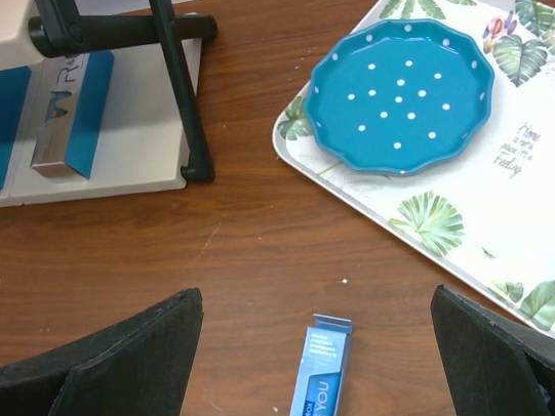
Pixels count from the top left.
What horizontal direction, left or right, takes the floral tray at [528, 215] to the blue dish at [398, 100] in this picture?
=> Left.
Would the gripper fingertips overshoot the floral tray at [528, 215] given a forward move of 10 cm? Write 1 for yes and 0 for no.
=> 0
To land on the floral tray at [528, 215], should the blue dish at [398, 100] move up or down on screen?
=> Down.
